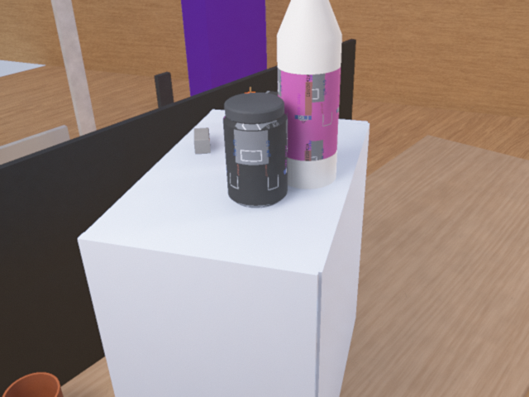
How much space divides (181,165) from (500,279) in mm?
795

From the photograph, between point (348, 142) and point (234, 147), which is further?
point (348, 142)

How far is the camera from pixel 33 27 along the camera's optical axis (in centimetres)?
509.1

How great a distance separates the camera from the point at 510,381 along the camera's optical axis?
93.9 cm

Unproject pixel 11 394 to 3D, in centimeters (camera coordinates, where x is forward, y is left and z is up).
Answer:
(83.9, 39.5, -30.6)

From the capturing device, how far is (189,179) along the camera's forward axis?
0.727 m

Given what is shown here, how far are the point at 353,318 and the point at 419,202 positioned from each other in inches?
22.36

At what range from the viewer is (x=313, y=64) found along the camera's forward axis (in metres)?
0.613

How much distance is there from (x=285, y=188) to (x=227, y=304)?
161 mm

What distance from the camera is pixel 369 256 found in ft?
4.168

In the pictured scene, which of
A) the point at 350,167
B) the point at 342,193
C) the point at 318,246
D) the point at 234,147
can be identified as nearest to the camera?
the point at 318,246

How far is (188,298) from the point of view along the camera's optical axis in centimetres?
60.3

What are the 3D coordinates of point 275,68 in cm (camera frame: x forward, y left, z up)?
(164.9, -3.4, 39.8)

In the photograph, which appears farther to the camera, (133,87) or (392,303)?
(133,87)

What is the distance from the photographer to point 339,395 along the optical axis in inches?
36.16

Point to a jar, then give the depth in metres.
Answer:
(255, 149), 0.610 metres

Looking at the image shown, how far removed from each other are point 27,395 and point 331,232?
598 mm

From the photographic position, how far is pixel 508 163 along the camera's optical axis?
5.503 feet
